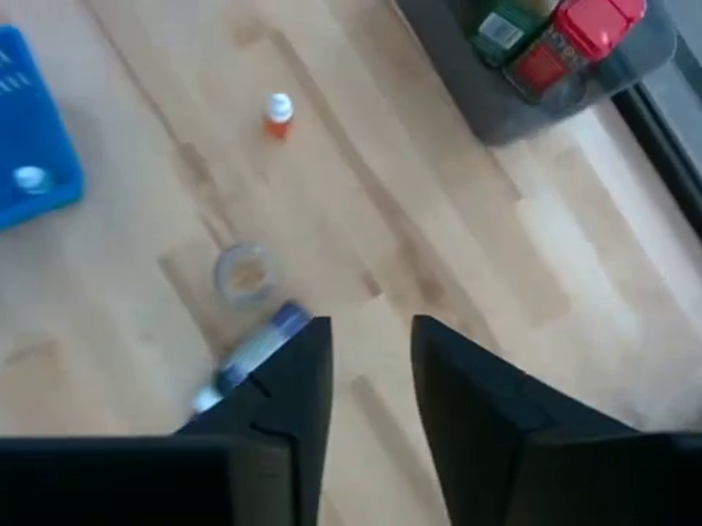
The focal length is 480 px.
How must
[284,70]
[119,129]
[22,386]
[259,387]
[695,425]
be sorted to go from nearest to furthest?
1. [259,387]
2. [22,386]
3. [119,129]
4. [284,70]
5. [695,425]

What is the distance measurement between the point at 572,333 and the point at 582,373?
0.033m

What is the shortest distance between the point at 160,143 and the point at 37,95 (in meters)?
0.093

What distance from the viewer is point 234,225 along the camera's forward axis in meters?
0.357

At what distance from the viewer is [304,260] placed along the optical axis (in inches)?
14.32

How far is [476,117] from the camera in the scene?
38.5cm

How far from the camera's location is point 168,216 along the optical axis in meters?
0.348

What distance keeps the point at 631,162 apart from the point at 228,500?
1.576ft

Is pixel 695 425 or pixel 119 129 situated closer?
pixel 119 129

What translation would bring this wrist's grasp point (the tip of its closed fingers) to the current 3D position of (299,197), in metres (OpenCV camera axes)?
(-0.048, -0.069, 0.258)

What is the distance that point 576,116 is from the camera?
0.421 metres

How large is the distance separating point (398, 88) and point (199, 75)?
159 mm

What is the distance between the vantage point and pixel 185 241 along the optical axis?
1.143ft

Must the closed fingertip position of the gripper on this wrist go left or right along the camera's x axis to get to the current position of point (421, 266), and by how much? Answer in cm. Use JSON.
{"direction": "right", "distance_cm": 4.9}

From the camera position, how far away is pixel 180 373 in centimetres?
33.8

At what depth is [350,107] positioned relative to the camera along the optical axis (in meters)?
0.383

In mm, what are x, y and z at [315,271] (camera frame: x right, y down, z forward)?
(-28, 6, 364)

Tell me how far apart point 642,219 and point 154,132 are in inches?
16.32

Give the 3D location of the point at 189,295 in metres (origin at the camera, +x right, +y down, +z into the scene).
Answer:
(-0.119, 0.024, 0.345)

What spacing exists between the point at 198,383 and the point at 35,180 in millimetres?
172

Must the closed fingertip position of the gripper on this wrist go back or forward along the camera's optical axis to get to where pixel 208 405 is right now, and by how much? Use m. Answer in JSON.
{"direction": "forward", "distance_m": 0.204}

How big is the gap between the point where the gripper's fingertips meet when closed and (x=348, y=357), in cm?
25.9

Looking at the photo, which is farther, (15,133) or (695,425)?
(695,425)

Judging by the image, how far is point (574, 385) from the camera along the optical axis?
395mm

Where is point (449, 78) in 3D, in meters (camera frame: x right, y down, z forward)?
(0.080, -0.150, 0.387)

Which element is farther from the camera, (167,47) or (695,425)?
(695,425)

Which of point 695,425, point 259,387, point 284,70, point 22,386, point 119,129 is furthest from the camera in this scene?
point 695,425
